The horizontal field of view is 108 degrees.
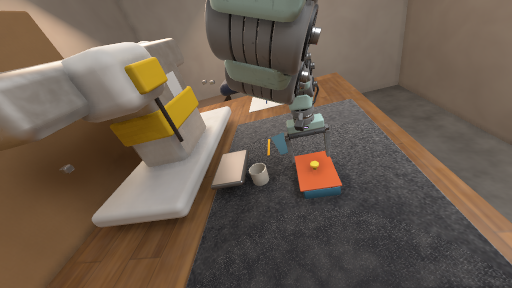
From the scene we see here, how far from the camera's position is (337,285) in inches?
16.69

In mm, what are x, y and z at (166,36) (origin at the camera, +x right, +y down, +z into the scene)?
(-1228, -1475, 2564)

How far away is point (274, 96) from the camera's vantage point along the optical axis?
0.24 meters

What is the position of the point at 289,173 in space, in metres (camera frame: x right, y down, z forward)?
(0.136, 0.120, 0.760)

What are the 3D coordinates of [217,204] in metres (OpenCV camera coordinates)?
(-0.151, 0.238, 0.734)

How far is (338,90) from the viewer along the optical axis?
1.31 meters

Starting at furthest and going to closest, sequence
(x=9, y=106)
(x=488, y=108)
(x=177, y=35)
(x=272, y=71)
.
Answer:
(x=177, y=35) → (x=488, y=108) → (x=9, y=106) → (x=272, y=71)

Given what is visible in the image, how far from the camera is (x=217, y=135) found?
1.05 metres

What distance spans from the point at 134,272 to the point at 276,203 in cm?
51.6

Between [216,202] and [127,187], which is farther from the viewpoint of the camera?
[127,187]

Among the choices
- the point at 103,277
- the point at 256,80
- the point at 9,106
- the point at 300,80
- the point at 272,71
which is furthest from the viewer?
the point at 103,277

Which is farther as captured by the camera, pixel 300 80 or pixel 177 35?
pixel 177 35

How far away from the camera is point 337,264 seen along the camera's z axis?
457 millimetres

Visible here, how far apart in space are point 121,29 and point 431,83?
3739 millimetres

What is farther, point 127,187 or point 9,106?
point 127,187

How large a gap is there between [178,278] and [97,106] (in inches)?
21.26

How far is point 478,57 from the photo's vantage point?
60.02 inches

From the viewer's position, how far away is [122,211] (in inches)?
27.76

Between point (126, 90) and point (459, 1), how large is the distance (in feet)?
8.44

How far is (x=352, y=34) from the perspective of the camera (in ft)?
7.86

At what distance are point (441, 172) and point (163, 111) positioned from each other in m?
0.94

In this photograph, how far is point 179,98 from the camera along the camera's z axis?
903 millimetres

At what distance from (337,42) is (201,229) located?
107.70 inches
